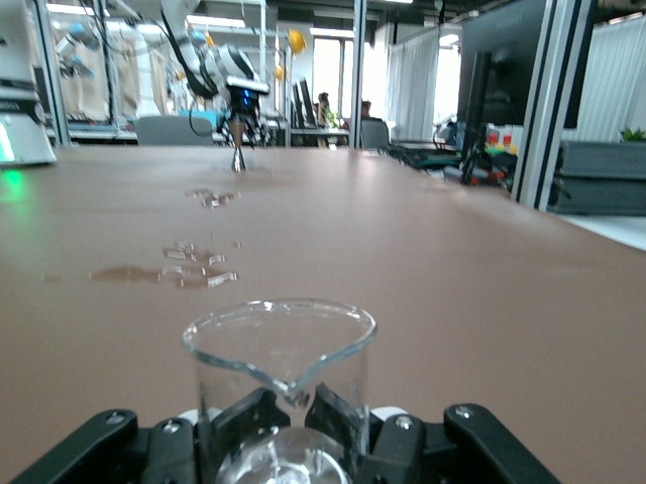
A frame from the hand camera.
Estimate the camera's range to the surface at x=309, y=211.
58.5 centimetres.
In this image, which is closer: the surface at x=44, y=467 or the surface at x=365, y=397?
The surface at x=44, y=467.
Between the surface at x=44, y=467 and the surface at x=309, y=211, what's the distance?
51.3 centimetres.
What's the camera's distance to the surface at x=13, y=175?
79.3 centimetres.
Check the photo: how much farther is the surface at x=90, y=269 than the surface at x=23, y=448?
18.2 centimetres.
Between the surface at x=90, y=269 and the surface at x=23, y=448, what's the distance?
21.0 centimetres.
